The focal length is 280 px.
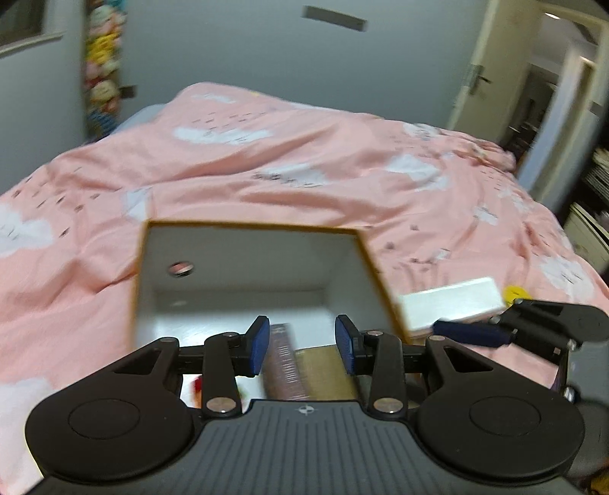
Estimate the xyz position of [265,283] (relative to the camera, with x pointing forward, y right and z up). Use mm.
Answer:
(322, -46, -34)

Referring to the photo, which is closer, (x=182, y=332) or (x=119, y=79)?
(x=182, y=332)

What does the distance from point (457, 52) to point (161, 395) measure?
7.782 feet

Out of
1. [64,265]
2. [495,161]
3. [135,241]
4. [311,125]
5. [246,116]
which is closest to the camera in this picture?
[64,265]

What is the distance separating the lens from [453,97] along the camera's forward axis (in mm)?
1714

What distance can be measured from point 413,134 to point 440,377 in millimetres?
1134

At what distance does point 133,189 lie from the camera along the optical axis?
368 mm

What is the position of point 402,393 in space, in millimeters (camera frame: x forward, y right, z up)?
(63, 25, -36)

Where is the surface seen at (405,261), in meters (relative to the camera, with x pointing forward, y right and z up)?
(0.440, 0.162, -0.013)

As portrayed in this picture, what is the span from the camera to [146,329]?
206mm

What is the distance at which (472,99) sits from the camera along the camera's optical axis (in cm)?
158.5

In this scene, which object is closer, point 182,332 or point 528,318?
point 528,318

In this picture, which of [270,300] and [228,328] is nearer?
[228,328]

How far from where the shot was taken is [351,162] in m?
0.575

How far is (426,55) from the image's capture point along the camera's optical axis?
1512 mm

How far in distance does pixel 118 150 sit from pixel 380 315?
507mm

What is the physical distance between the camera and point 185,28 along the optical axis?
1.207 meters

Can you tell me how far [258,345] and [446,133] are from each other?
4.206ft

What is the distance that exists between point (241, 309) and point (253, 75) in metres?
1.742

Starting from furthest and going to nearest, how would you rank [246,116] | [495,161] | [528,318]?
[495,161]
[246,116]
[528,318]

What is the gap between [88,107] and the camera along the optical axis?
1.237 meters

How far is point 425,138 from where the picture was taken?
978 millimetres

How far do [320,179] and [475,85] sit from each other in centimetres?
186.8
